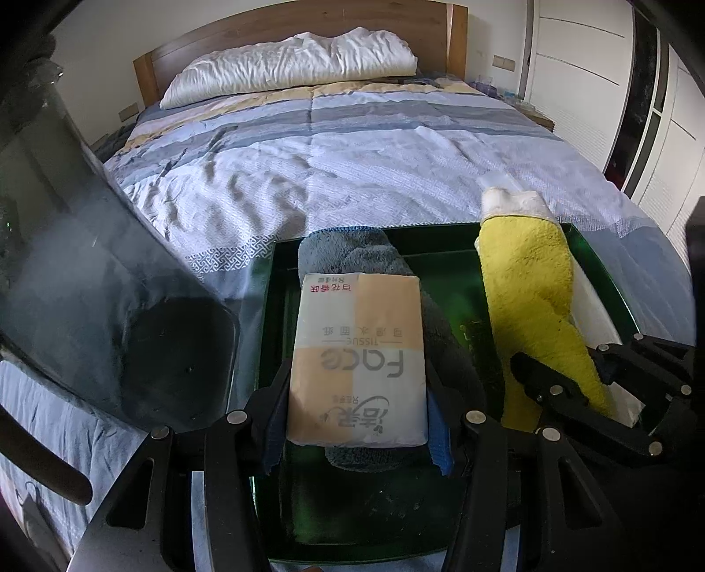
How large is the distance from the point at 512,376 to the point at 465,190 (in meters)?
0.240

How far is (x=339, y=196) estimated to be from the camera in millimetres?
293

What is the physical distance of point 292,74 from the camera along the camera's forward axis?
2.403ft

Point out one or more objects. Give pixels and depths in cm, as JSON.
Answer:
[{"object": "green tray", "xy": [273, 335], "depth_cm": 17.8}, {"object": "tissue pack", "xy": [358, 357], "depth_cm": 9.8}, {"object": "grey towel", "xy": [348, 251], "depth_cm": 15.7}]

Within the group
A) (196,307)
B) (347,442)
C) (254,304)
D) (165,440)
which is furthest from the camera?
(254,304)

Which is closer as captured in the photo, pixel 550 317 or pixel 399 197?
pixel 550 317

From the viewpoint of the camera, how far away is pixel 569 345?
0.103 meters

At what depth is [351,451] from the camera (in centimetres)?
10.0

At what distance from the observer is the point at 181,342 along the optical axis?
13.2 cm

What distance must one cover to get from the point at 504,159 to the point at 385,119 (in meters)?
0.267

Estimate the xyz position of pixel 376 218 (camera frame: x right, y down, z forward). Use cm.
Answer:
(2.4, -8.0, 26.3)

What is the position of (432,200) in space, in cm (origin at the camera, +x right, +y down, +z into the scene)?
(8.9, -10.8, 27.9)

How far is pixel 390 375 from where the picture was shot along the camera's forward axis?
9.4 centimetres

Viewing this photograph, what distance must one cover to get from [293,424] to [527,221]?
17.5 cm

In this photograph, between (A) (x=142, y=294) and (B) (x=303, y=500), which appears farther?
(B) (x=303, y=500)

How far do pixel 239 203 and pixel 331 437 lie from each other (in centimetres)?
29.6

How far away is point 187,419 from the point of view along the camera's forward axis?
0.440ft

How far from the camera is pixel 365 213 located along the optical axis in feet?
0.886
